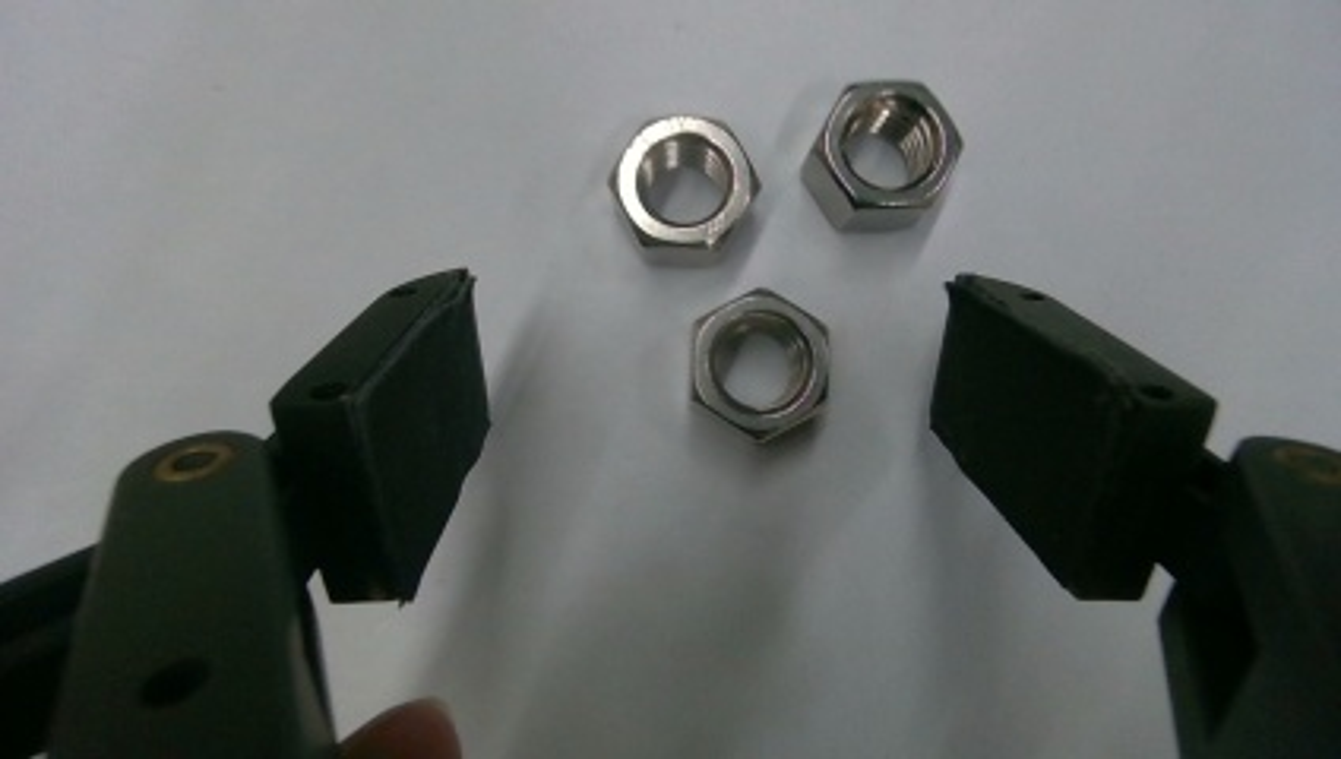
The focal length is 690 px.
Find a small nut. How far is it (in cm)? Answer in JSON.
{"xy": [681, 140], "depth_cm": 10.7}
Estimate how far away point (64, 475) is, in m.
0.112
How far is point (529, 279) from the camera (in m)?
0.114
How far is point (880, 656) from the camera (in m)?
0.110
